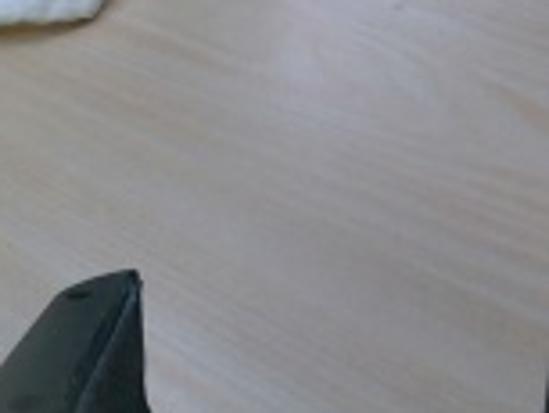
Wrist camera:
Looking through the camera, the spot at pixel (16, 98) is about 23 centimeters away.
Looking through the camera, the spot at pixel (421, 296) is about 17 centimeters away.
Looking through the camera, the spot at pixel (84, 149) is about 21 centimeters away.
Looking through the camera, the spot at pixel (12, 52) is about 24 centimeters away.
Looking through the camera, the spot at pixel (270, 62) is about 23 centimeters away.
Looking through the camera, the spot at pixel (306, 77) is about 23 centimeters away.
